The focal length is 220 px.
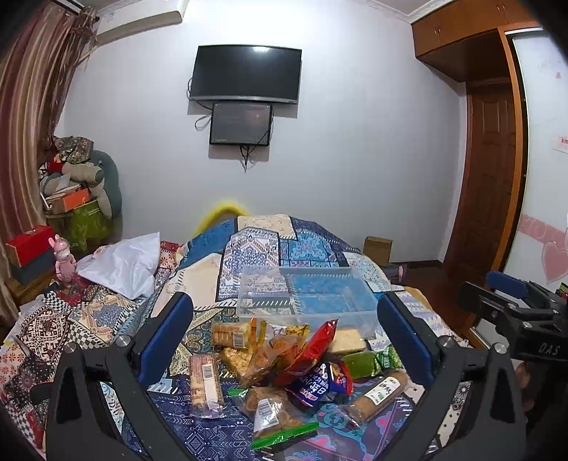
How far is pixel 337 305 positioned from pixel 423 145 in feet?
5.855

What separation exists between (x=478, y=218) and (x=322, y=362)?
83.66 inches

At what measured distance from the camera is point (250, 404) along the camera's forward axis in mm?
209

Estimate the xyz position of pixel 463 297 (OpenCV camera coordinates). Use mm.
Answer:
(124, 47, 112)

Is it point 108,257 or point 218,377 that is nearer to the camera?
point 218,377

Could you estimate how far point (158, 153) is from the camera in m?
1.337

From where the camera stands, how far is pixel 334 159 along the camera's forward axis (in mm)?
1521

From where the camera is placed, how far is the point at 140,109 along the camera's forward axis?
120.1cm

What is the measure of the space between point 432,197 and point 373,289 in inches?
67.15

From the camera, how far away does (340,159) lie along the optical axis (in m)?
1.527

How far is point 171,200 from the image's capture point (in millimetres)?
1463

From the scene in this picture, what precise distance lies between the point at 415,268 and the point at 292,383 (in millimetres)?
2182

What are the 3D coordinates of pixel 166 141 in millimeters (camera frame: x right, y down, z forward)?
(-828, -628, 1320)

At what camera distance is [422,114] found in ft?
4.805

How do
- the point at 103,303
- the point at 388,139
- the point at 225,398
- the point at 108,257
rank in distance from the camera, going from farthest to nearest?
1. the point at 388,139
2. the point at 108,257
3. the point at 103,303
4. the point at 225,398

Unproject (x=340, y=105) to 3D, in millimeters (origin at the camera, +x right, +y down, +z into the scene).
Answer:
(409, -905, 1390)

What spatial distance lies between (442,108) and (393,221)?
1243 mm

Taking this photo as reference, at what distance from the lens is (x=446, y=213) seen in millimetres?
1816

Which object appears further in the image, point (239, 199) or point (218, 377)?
point (239, 199)

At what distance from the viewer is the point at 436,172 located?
5.429 feet

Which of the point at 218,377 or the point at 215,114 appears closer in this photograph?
the point at 218,377

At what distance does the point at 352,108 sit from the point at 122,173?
5.889 ft

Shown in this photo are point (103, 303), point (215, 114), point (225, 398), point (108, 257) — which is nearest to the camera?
point (225, 398)
